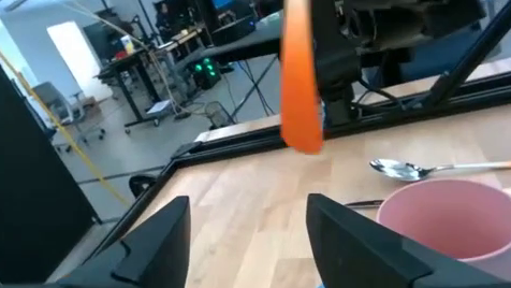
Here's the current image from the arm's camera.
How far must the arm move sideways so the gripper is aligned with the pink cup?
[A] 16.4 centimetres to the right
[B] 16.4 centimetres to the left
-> A
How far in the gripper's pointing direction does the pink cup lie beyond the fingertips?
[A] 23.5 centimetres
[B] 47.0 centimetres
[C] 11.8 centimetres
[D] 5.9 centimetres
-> C
